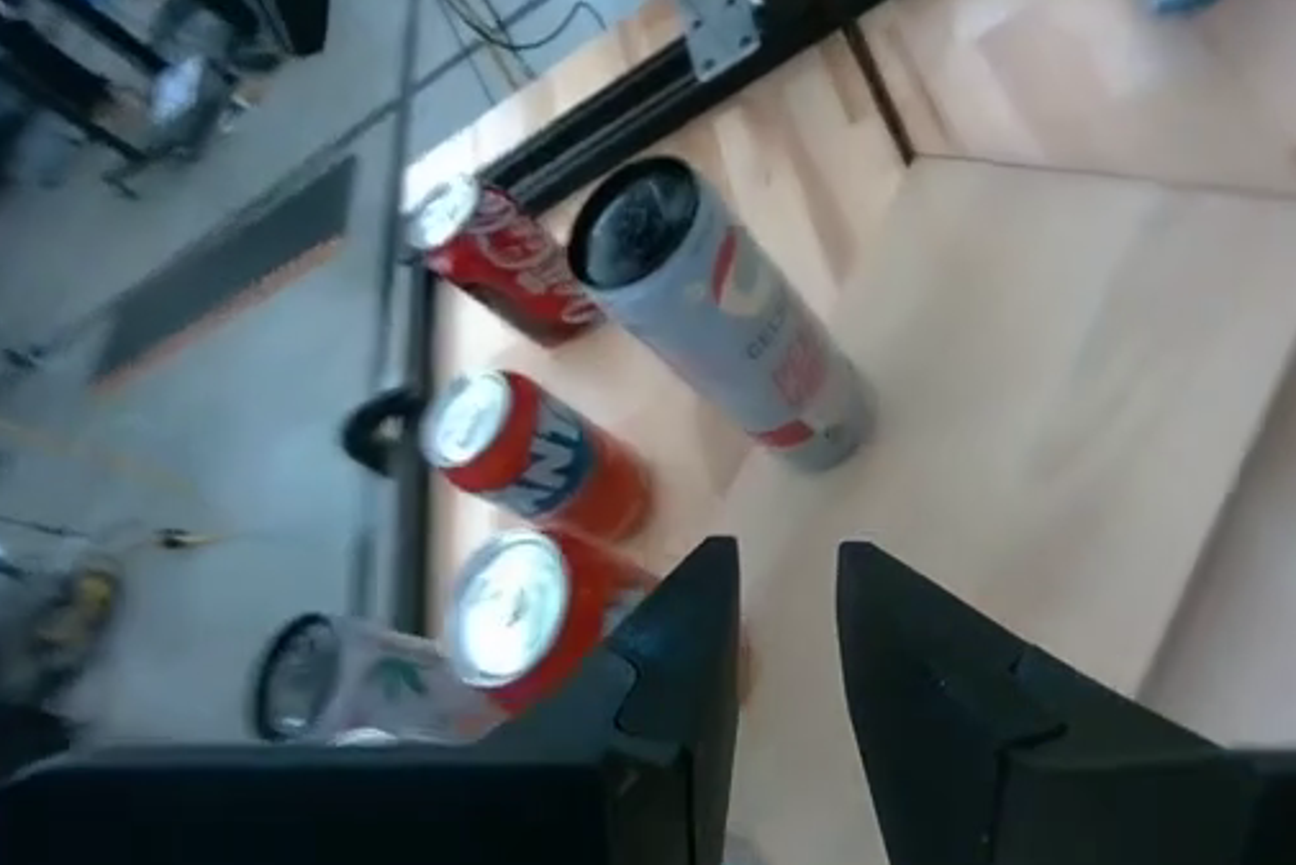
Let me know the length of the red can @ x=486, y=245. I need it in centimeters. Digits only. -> 13.2
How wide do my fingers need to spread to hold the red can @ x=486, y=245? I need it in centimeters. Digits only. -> 5.9
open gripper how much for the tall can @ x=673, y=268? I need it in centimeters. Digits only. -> 5.1
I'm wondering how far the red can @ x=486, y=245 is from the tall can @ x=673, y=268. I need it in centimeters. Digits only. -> 26.6
